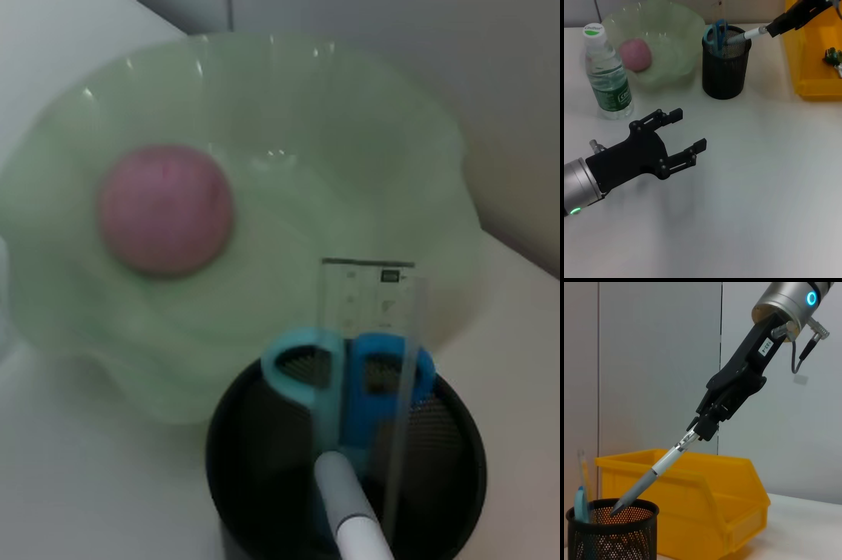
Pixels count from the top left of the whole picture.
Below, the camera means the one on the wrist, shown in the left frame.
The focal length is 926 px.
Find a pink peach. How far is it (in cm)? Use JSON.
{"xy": [166, 211], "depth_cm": 41.6}
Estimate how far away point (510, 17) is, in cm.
36.7
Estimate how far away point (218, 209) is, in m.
0.427
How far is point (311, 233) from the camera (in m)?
0.451
